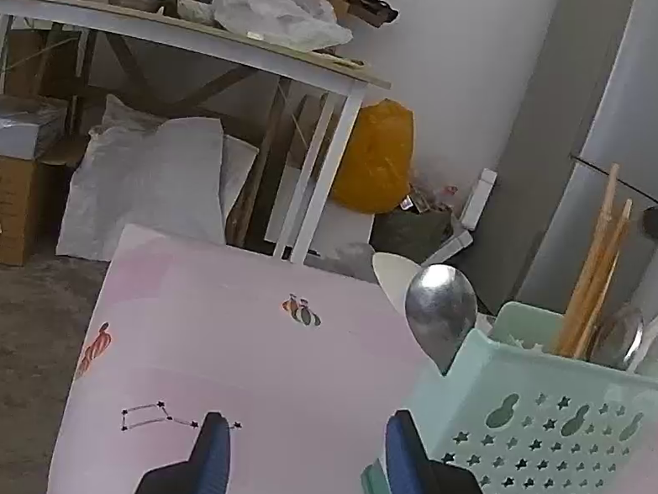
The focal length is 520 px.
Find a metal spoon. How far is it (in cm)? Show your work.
Location: (439, 298)
Edges: (419, 344), (460, 272)
Apparent span = sqrt((460 - 419)^2 + (344 - 272)^2) = 83 px
Real span: about 4.2 cm
Depth = focal length * real span / apparent span = 520 * 4.2 / 83 = 26.3 cm
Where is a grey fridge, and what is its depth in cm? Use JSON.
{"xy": [626, 77], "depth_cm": 151.7}
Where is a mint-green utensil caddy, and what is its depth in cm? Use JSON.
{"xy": [542, 427], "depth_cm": 26.8}
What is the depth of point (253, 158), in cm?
153.7
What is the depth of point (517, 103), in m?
2.104
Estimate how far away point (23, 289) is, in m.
1.158
